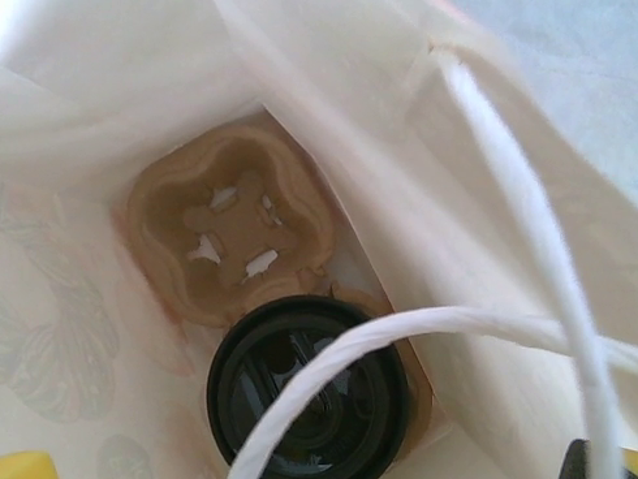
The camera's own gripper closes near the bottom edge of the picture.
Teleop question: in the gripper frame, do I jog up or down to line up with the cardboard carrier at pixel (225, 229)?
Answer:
down
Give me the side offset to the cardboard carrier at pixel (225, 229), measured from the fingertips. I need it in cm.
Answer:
5.0 to the left
